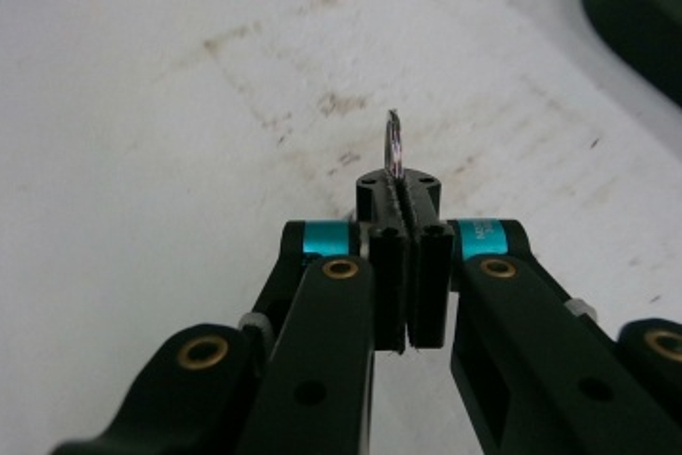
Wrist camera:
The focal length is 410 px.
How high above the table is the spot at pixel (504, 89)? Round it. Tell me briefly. It's 0 cm up.
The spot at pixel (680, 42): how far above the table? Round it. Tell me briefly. It's 2 cm up.
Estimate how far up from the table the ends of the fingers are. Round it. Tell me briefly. The tips are 4 cm up.
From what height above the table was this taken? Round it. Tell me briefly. The camera is at 14 cm.
